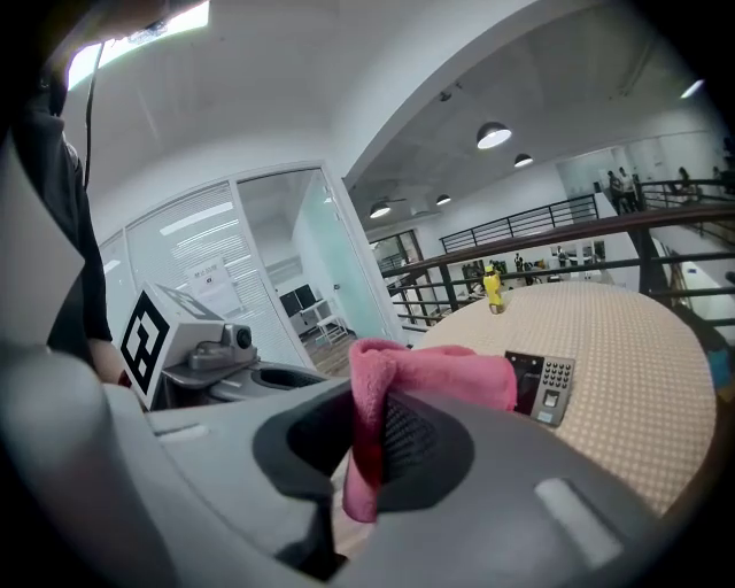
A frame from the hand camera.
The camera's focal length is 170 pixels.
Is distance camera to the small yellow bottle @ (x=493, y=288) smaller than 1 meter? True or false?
True.
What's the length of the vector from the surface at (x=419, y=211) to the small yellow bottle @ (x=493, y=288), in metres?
5.04 meters.
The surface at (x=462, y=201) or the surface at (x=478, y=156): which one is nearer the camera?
The surface at (x=478, y=156).
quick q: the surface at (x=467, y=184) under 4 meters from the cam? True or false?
False.
